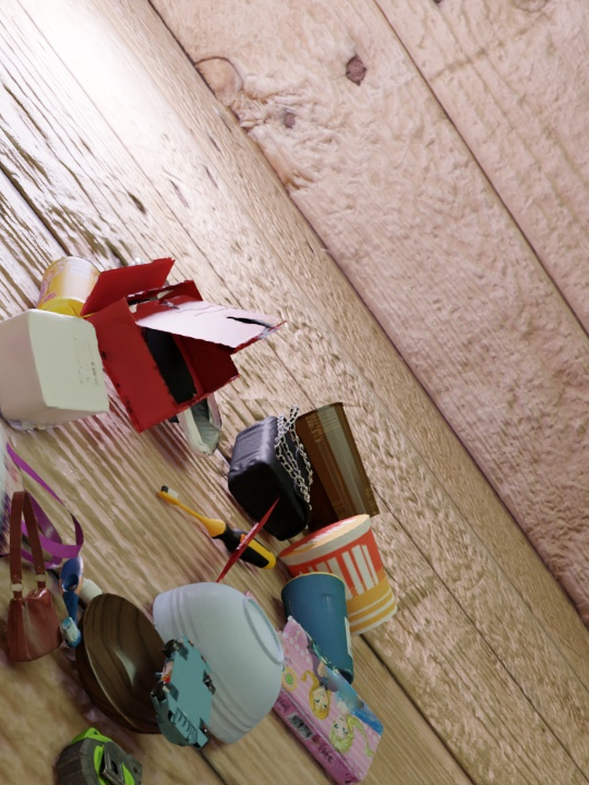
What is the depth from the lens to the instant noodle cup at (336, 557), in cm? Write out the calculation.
Edges: (320, 528), (367, 631)
Real span parallel to the image plane ~ 14.4 cm
Span in the image = sqrt((367 - 320)**2 + (631 - 528)**2) = 113 px
Focal length ~ 1000 px
Depth = focal length * real span / span in the image = 1000 * 14.4 / 113 = 127.4 cm
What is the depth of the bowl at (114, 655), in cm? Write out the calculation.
Edges: (123, 597), (115, 722)
Real span parallel to the image plane ~ 10.1 cm
Span in the image = sqrt((123 - 115)**2 + (722 - 597)**2) = 125 px
Depth = focal length * real span / span in the image = 1000 * 10.1 / 125 = 80.8 cm
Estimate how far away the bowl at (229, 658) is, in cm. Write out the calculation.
Edges: (177, 587), (252, 730)
Real span parallel to the image plane ~ 14.7 cm
Span in the image = sqrt((252 - 177)**2 + (730 - 587)**2) = 161 px
Depth = focal length * real span / span in the image = 1000 * 14.7 / 161 = 91.3 cm
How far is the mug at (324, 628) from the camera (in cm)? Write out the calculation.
Edges: (334, 575), (345, 679)
Real span parallel to the image plane ~ 12.1 cm
Span in the image = sqrt((345 - 334)**2 + (679 - 575)**2) = 105 px
Depth = focal length * real span / span in the image = 1000 * 12.1 / 105 = 115.2 cm
